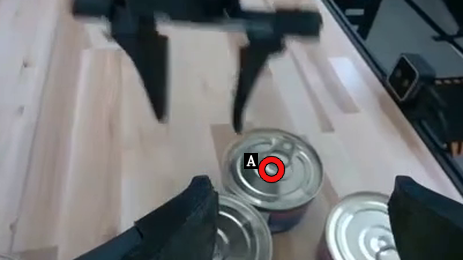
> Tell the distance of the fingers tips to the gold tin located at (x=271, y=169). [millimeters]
203 mm
